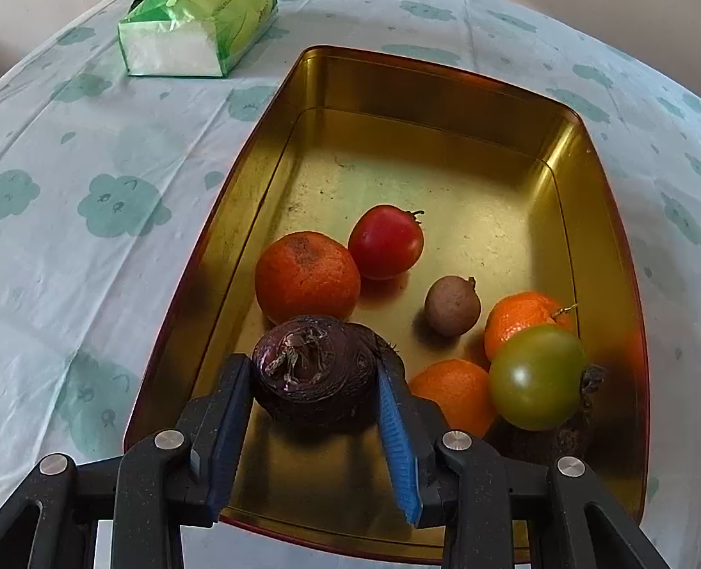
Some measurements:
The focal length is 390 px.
[INFO] farther object (the spot at (270, 84) | the spot at (636, 359)): spot at (270, 84)
[INFO] camera-nearest of the spot at (353, 127) and the spot at (52, 379): spot at (52, 379)
[INFO] the spot at (98, 43) depth value (inches): 11.4
[INFO] the spot at (579, 150) z distance from camera (inches): 7.8
[INFO] the spot at (188, 3) depth (inches): 8.5
